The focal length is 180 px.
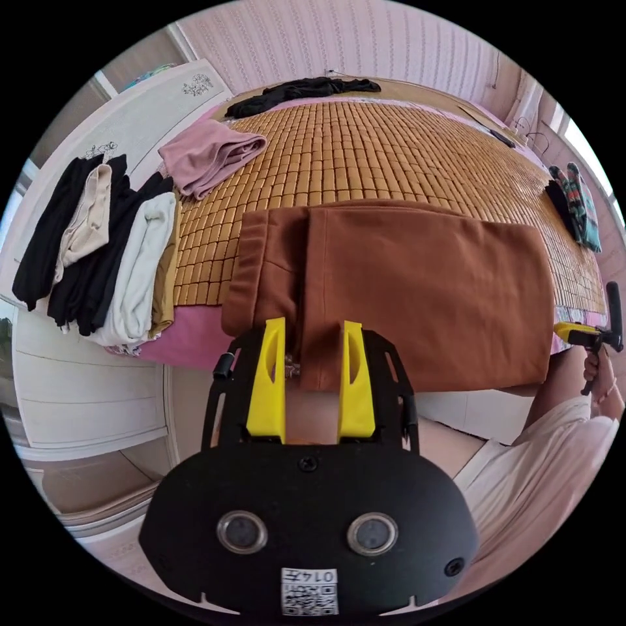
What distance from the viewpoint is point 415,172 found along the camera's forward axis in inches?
9.15

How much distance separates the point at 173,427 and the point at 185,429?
0.10 meters

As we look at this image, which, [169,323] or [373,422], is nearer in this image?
[373,422]

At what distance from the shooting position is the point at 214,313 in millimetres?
229

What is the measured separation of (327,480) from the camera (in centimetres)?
4.1

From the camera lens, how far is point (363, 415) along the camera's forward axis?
0.07 meters

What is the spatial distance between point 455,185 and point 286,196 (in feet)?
1.01

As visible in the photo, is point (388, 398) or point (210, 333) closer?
point (388, 398)

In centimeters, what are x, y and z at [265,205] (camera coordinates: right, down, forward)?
(-7.4, -17.2, 24.3)

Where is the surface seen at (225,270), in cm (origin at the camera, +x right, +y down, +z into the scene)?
(-12.5, -6.9, 23.6)

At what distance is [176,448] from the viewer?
0.67m

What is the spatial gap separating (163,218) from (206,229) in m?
0.08

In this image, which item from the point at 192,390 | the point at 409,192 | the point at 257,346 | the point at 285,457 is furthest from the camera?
the point at 192,390

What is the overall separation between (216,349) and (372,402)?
22.0 cm

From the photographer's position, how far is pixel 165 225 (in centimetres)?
19.2

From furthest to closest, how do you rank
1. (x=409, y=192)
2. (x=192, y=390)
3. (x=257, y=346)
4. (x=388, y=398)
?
(x=192, y=390) → (x=409, y=192) → (x=257, y=346) → (x=388, y=398)

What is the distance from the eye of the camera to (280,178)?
0.26 meters

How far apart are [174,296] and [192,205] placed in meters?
0.21

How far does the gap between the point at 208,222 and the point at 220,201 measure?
4.8cm

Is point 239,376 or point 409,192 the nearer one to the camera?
point 239,376

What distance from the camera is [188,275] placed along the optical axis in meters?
0.25

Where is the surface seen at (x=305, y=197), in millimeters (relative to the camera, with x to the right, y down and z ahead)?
(-13, -179, 236)

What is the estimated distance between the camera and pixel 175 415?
0.70 m
